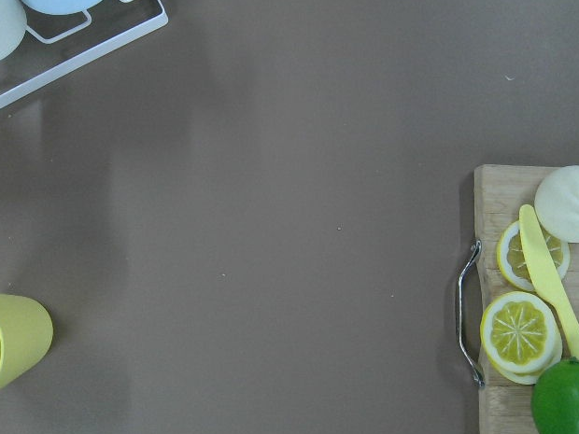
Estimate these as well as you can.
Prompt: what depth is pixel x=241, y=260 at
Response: Approximately 0.347 meters.

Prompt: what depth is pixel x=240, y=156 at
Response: Approximately 0.359 meters.

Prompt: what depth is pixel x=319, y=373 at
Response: Approximately 0.338 meters.

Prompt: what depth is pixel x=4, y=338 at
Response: Approximately 0.272 meters.

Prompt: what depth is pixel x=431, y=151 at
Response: Approximately 0.365 meters.

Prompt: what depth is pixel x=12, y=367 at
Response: Approximately 0.282 meters.

